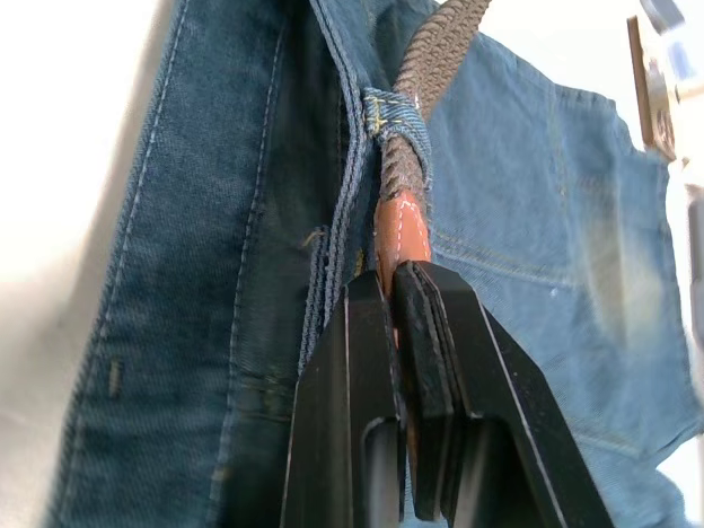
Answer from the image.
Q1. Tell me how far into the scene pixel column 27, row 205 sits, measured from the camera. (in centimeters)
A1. roughly 9.3 cm

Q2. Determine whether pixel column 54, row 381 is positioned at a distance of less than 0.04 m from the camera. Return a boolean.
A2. false

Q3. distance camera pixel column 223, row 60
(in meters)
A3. roughly 0.131 m

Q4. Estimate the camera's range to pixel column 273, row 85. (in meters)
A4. roughly 0.138 m

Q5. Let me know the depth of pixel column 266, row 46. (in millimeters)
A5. roughly 140 mm

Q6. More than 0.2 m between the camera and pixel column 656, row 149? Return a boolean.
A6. true

